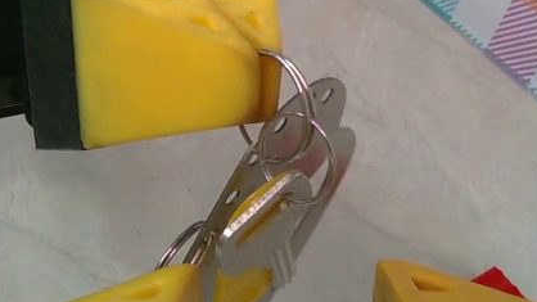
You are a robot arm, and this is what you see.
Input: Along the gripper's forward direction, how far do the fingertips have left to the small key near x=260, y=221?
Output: 12 mm
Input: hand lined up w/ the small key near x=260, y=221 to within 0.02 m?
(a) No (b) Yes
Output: b
